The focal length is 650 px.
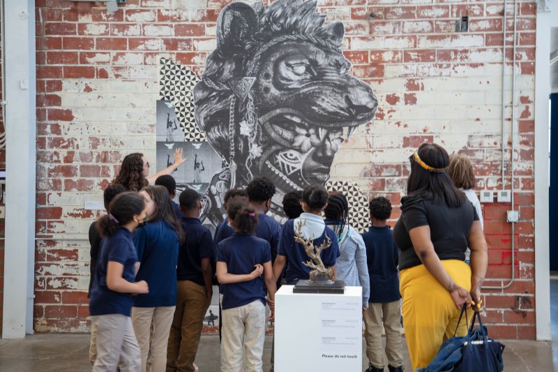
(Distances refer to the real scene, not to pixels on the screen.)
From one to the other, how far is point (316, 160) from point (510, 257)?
2300 mm

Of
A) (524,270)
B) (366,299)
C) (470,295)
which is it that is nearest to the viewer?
(470,295)

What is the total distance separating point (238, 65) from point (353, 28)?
4.29 ft

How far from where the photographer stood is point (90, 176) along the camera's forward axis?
23.4ft

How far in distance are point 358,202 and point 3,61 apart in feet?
13.6

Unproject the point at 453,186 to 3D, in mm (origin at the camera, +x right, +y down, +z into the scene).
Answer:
(1072, 0, 3982)

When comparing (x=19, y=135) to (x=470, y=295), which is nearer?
(x=470, y=295)

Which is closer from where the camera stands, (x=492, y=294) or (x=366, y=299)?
(x=366, y=299)

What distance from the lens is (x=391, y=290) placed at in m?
5.38

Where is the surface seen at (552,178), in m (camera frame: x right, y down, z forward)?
(5.82, -0.16, 13.83)

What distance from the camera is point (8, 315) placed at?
22.9ft

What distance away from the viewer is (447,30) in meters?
6.95

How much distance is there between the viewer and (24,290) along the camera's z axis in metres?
6.96

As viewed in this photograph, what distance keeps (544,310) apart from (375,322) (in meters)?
2.45

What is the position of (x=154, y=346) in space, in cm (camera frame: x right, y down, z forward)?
(-93, 120, 487)

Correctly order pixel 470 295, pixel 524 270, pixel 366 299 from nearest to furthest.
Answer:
pixel 470 295
pixel 366 299
pixel 524 270

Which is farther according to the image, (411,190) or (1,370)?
(1,370)

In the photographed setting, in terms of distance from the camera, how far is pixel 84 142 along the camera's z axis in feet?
23.4

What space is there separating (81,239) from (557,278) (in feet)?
31.6

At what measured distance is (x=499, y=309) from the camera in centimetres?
686

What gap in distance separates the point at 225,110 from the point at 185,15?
1.13 meters

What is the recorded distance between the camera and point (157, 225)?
474cm

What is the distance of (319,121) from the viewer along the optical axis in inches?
277
